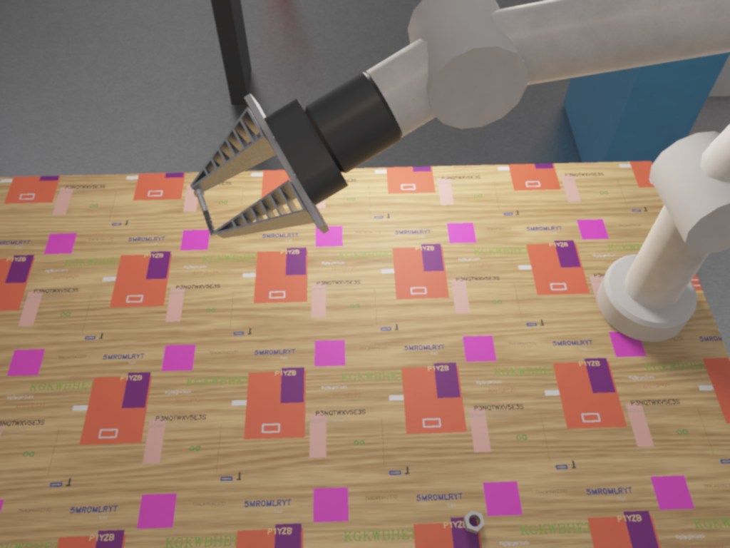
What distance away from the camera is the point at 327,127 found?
48.6cm

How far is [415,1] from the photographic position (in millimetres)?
2660

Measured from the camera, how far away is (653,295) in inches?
26.88

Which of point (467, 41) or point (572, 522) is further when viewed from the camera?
point (572, 522)

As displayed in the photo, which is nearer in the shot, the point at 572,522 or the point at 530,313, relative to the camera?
the point at 572,522

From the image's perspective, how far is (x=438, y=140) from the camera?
7.210 feet

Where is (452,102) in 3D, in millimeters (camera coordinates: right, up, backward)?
(63, 124, -491)

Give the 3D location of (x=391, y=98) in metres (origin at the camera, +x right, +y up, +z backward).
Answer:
(0.019, 0.125, -0.485)

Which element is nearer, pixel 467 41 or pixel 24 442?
pixel 467 41

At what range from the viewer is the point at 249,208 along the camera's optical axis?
1.647ft

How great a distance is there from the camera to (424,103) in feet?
1.61

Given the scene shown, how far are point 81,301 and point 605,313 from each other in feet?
1.87

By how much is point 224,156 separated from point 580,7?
27.5 centimetres

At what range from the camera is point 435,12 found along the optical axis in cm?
49.1

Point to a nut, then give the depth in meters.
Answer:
[476, 516], 0.605 meters

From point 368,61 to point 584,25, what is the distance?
6.773 feet

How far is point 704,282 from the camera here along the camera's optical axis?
6.140ft

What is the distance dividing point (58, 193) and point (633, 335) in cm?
69.2
